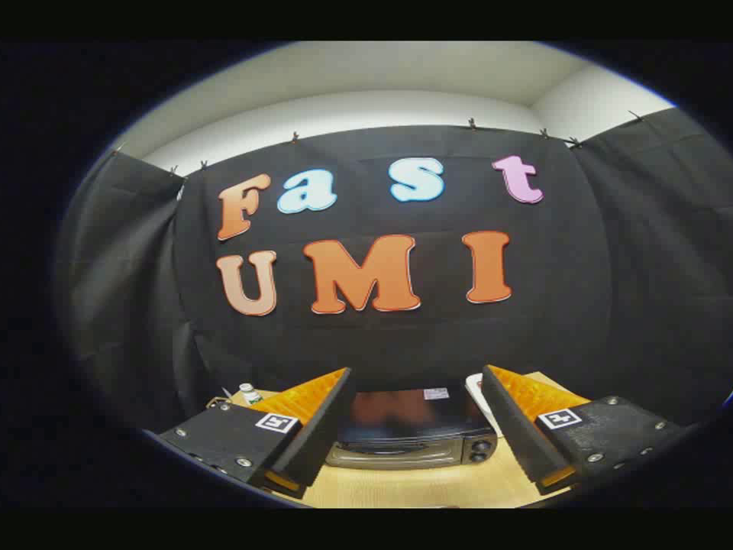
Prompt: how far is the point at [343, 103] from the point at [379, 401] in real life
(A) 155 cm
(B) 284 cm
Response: (A) 155 cm

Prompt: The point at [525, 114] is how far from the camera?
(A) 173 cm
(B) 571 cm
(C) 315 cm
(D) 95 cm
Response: (D) 95 cm

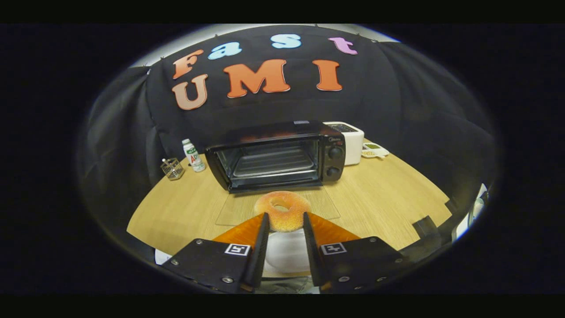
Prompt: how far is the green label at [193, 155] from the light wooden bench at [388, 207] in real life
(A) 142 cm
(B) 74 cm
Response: (B) 74 cm

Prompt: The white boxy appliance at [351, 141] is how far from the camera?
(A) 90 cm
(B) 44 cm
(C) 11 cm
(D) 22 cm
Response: (B) 44 cm

